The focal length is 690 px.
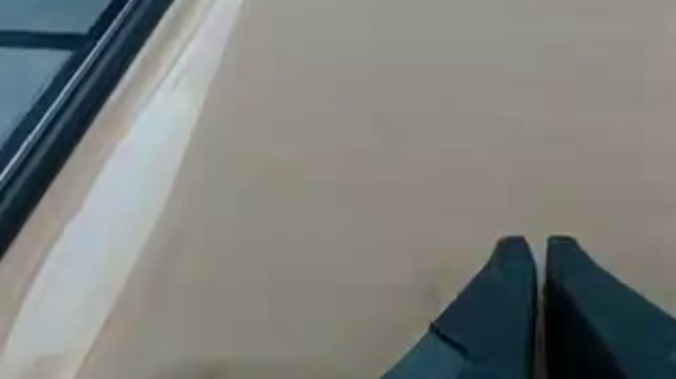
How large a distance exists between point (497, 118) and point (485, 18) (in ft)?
0.108

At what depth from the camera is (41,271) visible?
1.565 ft

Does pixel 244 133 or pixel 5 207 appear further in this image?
pixel 5 207

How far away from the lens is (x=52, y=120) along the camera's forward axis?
0.544m

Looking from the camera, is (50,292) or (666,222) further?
(50,292)

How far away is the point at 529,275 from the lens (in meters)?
0.090

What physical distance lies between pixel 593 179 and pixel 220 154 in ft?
0.260

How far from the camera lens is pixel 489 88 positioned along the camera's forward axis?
0.155 meters

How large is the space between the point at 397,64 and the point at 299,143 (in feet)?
0.103

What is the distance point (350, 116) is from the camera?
0.157 meters

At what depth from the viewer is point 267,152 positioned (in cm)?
15.4

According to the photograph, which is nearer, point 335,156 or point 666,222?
point 666,222

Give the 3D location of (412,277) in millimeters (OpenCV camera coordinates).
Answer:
(14, 17, 131)

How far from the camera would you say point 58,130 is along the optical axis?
53.5 centimetres

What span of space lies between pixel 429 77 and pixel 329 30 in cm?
3.0

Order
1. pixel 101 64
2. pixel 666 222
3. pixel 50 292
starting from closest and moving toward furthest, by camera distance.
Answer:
pixel 666 222, pixel 50 292, pixel 101 64

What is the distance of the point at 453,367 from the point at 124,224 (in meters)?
0.439

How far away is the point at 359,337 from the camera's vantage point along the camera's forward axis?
12.4 cm

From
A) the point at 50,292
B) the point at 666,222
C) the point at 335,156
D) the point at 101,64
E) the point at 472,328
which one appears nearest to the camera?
the point at 472,328

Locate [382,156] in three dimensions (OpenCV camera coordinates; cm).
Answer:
(1.0, -0.7, 15.0)

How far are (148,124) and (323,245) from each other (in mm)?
419

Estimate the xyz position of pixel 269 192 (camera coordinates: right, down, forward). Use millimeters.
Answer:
(-13, 1, 147)

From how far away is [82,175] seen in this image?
0.517 meters
